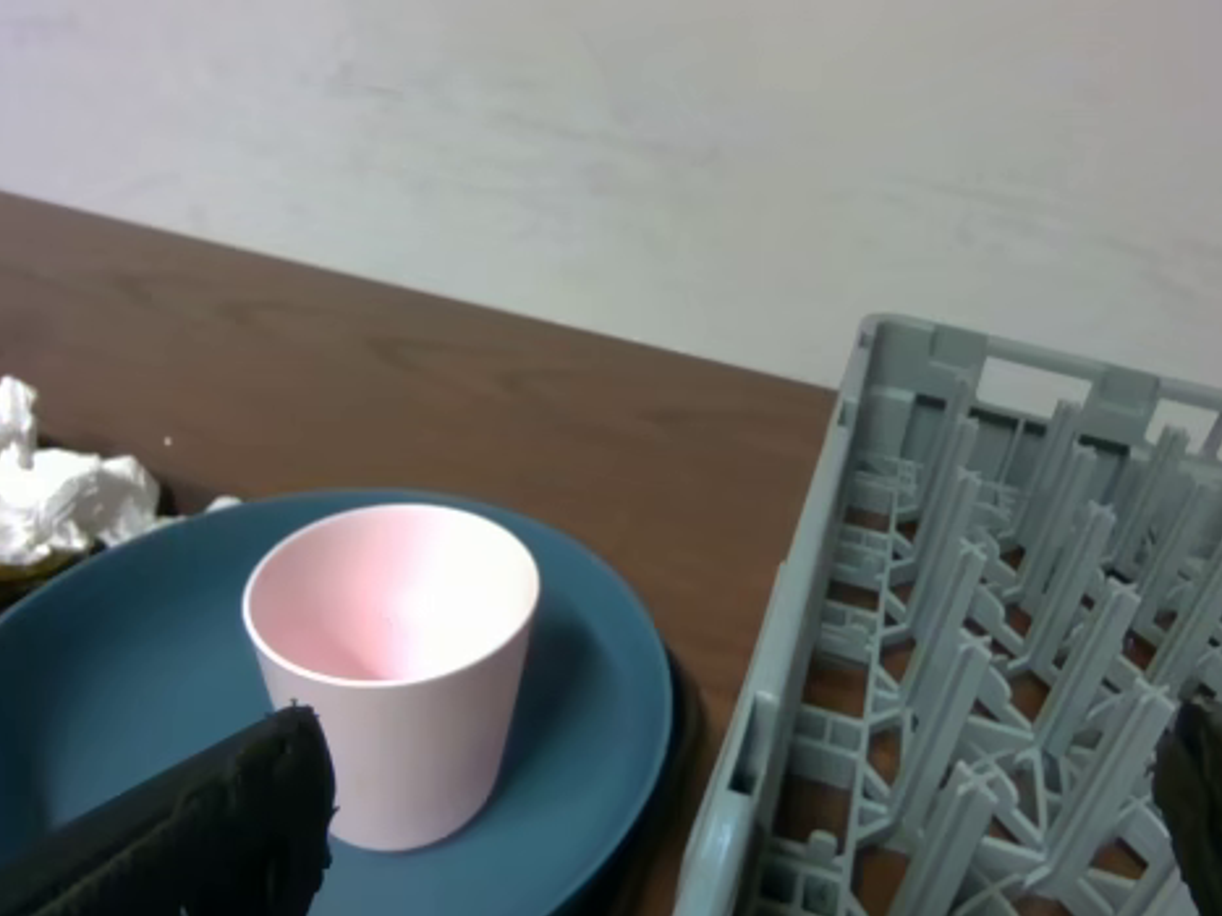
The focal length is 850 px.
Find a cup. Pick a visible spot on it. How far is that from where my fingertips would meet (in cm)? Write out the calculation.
Where the fingertips would meet: pixel (728, 779), depth ≈ 9.5 cm
Cup: pixel (391, 598), depth ≈ 26.7 cm
Ahead = object depth - fingertip depth = 26.7 - 9.5 = 17.2 cm
Right of the fingertips ≈ -10.6 cm
Down from the fingertips ≈ 0.6 cm
Straight-line distance = √(ahead² + right² + down²) = √(17.2² + (-10.6)² + 0.6²) = 20.2 cm
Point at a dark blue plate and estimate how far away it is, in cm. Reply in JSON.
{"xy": [105, 679], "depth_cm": 26.7}
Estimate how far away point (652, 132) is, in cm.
56.3
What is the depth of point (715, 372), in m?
0.612
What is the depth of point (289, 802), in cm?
8.9
